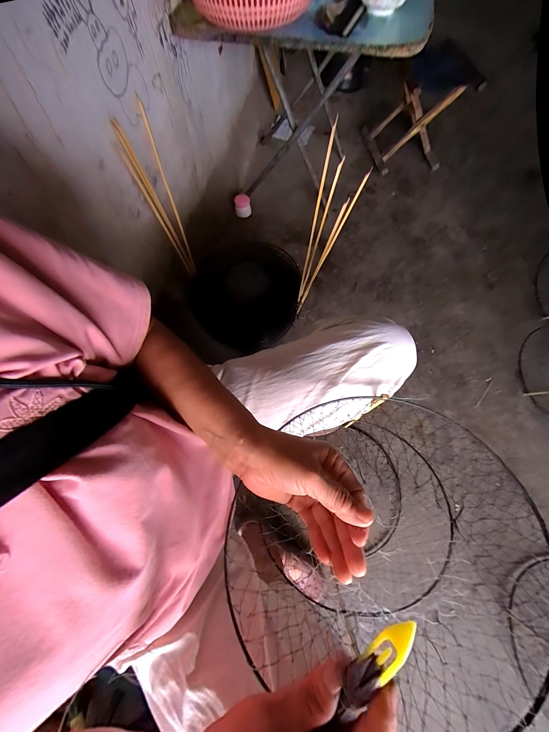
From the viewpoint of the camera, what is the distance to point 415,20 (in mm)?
597

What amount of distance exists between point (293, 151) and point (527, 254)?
997 millimetres

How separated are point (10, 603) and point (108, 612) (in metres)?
0.057

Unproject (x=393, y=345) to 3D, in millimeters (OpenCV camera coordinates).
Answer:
(154, -27, 327)

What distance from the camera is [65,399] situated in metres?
0.180

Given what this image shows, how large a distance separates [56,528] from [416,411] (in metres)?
0.766

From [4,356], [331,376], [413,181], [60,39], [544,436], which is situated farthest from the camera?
[413,181]

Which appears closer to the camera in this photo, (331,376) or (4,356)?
(4,356)

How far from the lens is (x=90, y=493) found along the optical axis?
0.170 metres

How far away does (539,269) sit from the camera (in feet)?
2.990

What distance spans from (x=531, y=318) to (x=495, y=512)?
64.6 cm

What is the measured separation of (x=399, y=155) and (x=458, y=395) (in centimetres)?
108.2

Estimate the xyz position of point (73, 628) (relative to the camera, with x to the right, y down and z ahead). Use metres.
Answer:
(-0.123, 0.160, 0.154)

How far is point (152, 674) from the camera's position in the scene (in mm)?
292

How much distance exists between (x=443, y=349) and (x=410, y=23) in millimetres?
821

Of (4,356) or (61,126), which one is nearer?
(4,356)

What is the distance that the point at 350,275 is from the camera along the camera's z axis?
2.985 ft

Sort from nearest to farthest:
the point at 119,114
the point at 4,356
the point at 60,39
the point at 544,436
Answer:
the point at 4,356 < the point at 60,39 < the point at 119,114 < the point at 544,436

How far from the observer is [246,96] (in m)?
1.181

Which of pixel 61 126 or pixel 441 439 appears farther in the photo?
pixel 441 439

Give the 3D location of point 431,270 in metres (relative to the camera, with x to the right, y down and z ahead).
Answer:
(0.577, -0.350, 0.924)

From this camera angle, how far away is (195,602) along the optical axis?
12.34 inches

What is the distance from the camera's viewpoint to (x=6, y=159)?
1.134 feet
